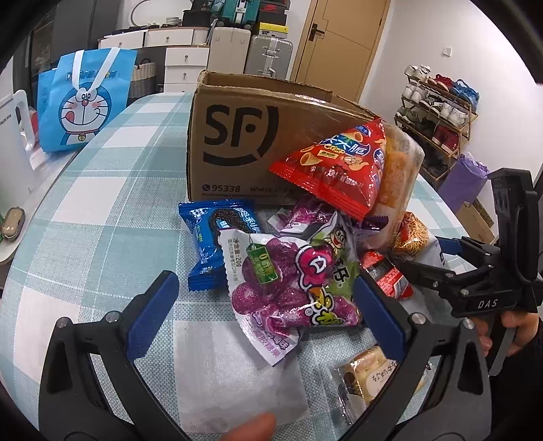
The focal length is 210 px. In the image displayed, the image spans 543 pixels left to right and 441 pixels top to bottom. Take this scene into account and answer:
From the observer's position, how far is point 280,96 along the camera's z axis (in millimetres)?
145

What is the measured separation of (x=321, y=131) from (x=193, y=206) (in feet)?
0.44

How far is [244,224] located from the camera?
17.0 centimetres

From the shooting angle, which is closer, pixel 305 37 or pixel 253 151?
pixel 253 151

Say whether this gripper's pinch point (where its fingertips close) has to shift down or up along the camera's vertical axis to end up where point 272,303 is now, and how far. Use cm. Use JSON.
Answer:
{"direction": "down", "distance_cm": 2.5}

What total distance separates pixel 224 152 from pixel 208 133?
2.2 cm

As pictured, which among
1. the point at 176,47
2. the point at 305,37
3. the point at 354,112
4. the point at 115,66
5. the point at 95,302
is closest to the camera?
the point at 95,302

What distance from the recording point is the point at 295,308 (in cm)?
12.6

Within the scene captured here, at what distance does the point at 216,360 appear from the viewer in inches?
4.51

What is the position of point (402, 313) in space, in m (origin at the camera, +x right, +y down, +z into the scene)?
(0.056, 0.041, 0.065)

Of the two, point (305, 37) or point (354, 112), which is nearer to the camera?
point (354, 112)

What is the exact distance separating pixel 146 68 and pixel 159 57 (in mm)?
184

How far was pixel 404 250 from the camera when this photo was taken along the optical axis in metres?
0.17

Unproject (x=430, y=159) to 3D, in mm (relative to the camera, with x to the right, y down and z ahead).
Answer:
(1481, -482, 1394)

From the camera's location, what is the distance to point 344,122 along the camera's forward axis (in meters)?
0.17

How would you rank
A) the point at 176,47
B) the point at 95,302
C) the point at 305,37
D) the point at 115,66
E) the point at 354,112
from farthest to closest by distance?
the point at 305,37, the point at 176,47, the point at 115,66, the point at 354,112, the point at 95,302

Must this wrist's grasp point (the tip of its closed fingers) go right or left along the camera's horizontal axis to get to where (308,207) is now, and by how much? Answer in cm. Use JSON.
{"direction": "right", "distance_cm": 3.4}

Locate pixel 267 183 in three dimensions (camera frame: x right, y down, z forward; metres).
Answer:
(0.002, -0.030, 0.201)

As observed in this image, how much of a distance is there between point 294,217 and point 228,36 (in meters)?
1.87

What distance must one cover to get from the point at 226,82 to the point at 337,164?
0.23m

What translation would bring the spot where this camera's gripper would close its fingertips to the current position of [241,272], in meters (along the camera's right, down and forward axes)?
(-0.015, 0.003, 0.000)

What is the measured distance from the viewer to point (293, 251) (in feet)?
0.42

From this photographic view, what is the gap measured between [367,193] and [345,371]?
0.13 m

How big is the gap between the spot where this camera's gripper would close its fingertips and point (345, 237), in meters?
0.06

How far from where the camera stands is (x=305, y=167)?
0.16 metres

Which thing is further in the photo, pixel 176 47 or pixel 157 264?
pixel 176 47

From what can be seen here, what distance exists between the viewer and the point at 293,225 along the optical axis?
0.485 feet
